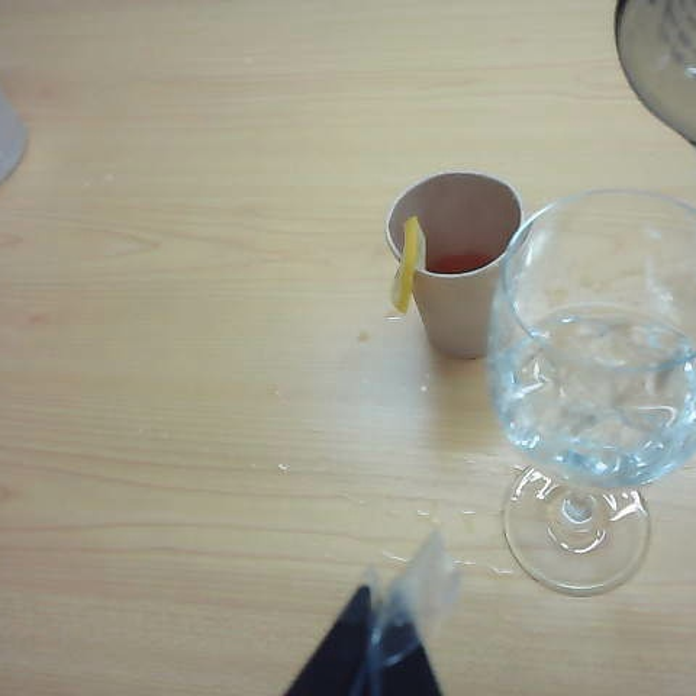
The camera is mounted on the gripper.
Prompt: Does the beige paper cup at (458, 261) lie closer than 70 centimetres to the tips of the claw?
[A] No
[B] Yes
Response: [B]

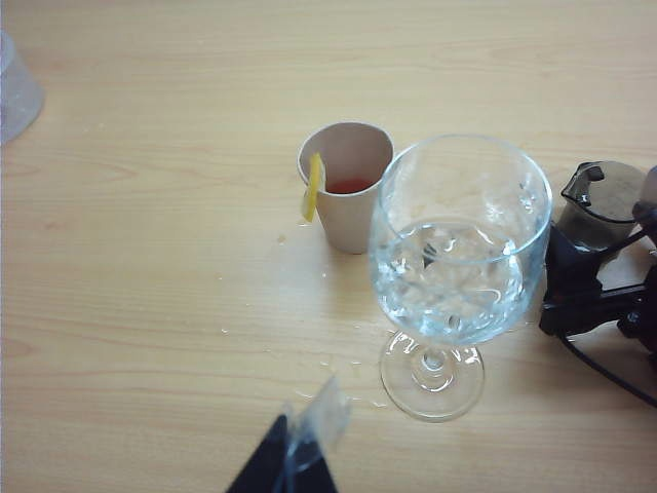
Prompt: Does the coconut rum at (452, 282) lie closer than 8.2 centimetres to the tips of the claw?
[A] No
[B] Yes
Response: [A]

